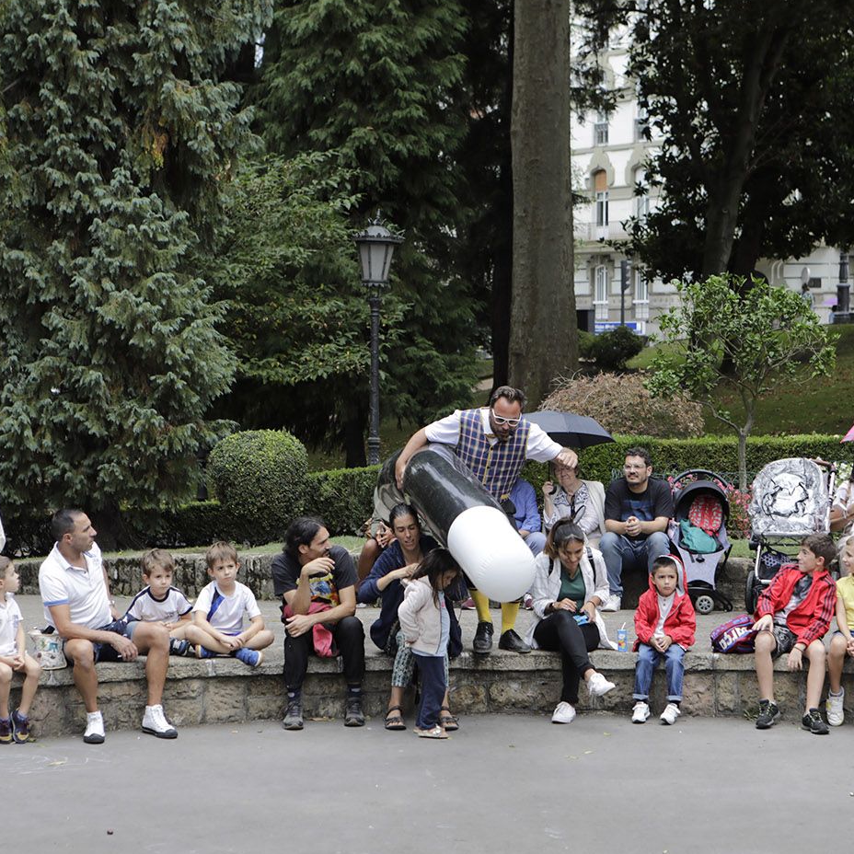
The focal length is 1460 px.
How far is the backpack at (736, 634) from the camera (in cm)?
963.3
